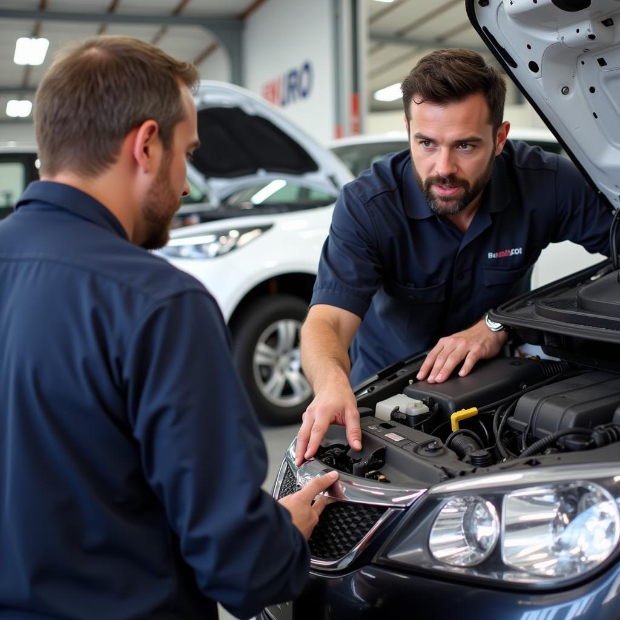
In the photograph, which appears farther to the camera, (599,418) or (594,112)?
(594,112)

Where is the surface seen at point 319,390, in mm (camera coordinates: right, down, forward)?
(21, 171, 1586)

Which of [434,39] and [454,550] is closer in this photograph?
[454,550]

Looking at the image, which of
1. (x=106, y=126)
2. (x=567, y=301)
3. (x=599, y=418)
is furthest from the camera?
(x=567, y=301)

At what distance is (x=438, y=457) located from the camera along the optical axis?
1275 mm

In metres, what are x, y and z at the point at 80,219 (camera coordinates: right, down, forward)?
(-0.29, -0.11, 0.94)

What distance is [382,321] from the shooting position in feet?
7.01

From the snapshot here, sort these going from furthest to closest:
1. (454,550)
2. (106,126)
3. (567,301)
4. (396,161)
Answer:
(396,161) → (567,301) → (454,550) → (106,126)

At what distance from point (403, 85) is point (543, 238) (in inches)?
23.0

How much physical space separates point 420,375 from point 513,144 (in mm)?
848

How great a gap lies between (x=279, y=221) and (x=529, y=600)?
9.32 ft

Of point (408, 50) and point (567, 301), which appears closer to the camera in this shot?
point (567, 301)

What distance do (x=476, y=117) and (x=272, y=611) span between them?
1.16 metres

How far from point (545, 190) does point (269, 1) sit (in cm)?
832

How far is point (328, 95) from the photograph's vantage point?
7969 mm

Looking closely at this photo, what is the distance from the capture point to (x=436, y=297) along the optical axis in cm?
200

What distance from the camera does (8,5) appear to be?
29.7ft

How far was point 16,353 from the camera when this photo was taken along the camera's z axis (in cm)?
88

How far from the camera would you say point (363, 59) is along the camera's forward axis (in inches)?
301

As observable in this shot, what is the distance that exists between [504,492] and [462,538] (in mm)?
101

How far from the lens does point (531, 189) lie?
79.5 inches

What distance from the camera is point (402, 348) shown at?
2113mm

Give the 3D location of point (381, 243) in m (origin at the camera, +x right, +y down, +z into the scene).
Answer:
(0.18, -0.17, 1.94)
